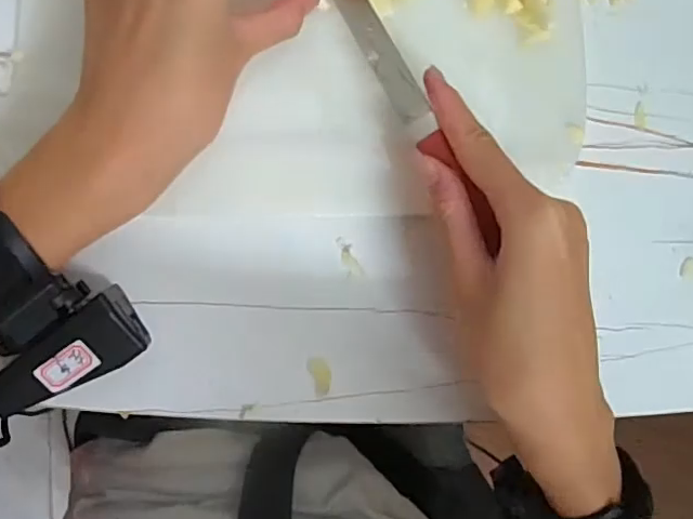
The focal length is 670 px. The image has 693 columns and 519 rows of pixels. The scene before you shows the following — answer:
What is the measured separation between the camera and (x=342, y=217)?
29.5 centimetres

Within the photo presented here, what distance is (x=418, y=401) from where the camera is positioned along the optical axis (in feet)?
1.02

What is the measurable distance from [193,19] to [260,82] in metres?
0.07

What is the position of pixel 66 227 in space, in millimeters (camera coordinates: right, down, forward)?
(-97, -11, 216)

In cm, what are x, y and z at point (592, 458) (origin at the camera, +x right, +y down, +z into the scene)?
(10.2, 8.0, 25.1)

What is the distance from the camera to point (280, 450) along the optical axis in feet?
1.21

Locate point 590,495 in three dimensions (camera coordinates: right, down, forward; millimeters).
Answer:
(105, 98, 254)

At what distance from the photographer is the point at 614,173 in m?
0.33

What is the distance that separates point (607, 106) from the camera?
0.33 metres

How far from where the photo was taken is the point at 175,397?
0.29 metres

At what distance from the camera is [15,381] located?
0.765ft

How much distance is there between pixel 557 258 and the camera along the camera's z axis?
237mm

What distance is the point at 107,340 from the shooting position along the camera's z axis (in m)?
0.24
